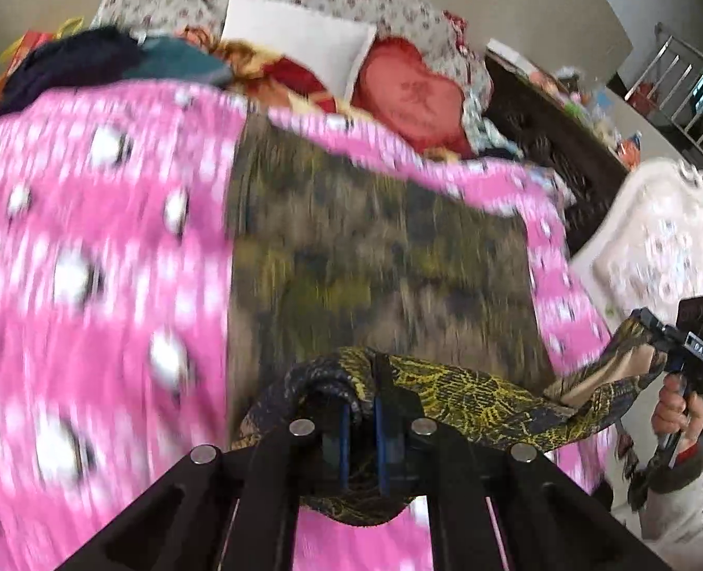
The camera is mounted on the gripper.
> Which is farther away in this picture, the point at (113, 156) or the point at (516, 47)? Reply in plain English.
When the point at (113, 156) and the point at (516, 47) are compared by camera distance, the farther is the point at (516, 47).
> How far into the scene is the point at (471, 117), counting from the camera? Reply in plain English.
The distance from the camera to the point at (471, 117) comes out to 810 millimetres.
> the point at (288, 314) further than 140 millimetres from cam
yes
